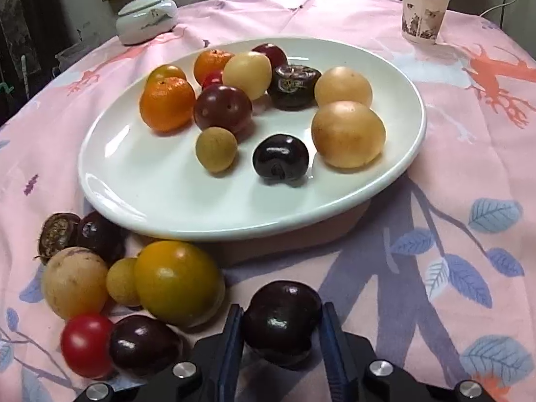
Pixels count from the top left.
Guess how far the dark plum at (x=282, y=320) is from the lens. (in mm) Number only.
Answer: 104
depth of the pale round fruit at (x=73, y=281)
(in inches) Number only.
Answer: 4.7
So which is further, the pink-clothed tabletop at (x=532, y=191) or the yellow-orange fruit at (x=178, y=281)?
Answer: pink-clothed tabletop
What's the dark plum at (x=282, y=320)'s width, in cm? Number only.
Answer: 2.7
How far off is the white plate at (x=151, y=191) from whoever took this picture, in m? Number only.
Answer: 0.183
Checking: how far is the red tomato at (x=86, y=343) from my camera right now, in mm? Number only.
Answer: 108
